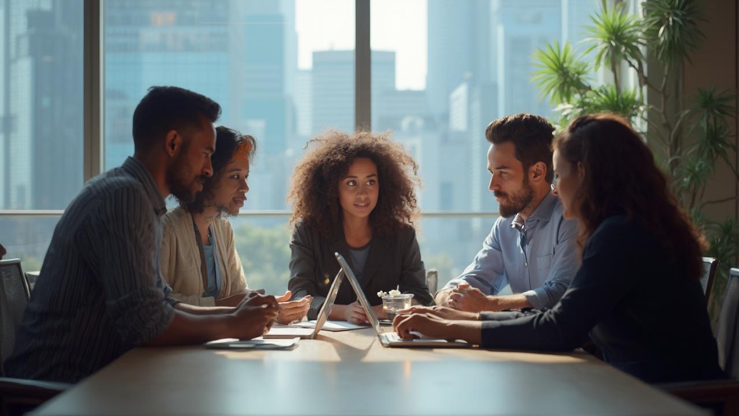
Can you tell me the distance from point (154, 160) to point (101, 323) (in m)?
0.49

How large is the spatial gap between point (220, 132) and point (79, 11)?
232cm

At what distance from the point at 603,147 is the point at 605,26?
2673 millimetres

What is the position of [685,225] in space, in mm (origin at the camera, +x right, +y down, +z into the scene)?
(824, 46, 1738)

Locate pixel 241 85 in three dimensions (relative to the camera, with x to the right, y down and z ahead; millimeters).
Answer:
(-924, -883, 4820)

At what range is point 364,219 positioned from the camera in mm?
3076

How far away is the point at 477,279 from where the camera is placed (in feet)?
9.49

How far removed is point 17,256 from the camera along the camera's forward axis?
4488 mm

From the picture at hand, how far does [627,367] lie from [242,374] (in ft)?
3.13

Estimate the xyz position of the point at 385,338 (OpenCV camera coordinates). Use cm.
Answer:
(5, 37, 189)

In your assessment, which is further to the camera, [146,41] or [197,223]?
[146,41]

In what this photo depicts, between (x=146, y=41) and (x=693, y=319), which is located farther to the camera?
(x=146, y=41)

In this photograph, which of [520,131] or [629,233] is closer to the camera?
[629,233]

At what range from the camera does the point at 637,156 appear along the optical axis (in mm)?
1766

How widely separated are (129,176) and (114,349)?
1.54 feet

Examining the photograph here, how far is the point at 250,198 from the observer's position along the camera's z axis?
4.77 metres

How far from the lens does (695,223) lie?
12.9ft

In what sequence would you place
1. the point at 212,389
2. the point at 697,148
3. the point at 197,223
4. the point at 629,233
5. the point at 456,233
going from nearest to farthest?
the point at 212,389
the point at 629,233
the point at 197,223
the point at 697,148
the point at 456,233

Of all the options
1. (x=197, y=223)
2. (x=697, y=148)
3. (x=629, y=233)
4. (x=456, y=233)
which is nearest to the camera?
(x=629, y=233)

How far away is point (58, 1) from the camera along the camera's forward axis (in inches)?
181

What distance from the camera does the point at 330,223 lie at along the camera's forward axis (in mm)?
3000

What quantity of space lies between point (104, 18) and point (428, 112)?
7.76 feet

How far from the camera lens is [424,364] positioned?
157 cm
